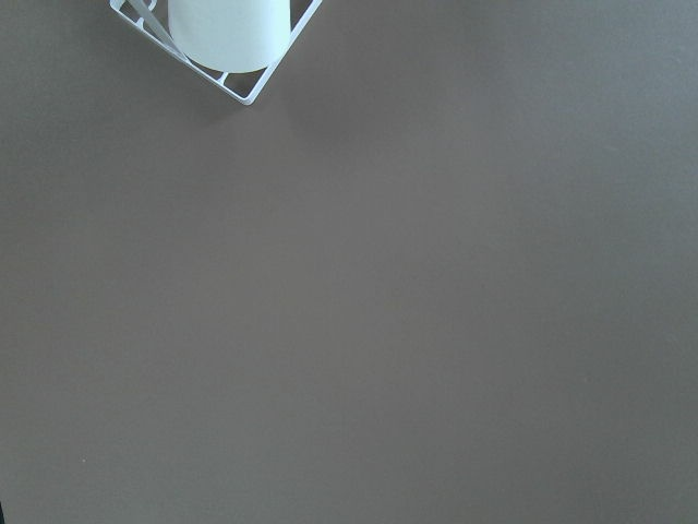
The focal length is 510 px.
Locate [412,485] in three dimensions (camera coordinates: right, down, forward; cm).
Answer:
(5.2, 18.2, 42.0)

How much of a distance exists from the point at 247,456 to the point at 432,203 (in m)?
0.26

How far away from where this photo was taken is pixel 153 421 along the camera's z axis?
41.6cm

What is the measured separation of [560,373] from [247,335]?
26.0 centimetres

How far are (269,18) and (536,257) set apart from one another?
273 mm

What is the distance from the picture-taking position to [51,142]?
41.1cm

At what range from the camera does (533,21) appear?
415 mm

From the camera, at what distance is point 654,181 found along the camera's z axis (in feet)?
1.37

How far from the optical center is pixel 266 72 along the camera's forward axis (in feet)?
1.34

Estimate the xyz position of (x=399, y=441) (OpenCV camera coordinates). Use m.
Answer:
(0.041, 0.146, 0.419)

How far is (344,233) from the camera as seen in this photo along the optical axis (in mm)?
416

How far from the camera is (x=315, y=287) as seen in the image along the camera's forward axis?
41.6 cm

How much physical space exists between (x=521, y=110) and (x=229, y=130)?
239mm

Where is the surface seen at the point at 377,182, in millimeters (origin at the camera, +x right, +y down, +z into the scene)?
(23, -67, 415)

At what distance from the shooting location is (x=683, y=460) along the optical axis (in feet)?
1.39

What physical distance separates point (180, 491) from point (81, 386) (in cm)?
11.8

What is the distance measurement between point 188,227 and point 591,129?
0.34 meters

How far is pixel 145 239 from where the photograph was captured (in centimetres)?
41.3
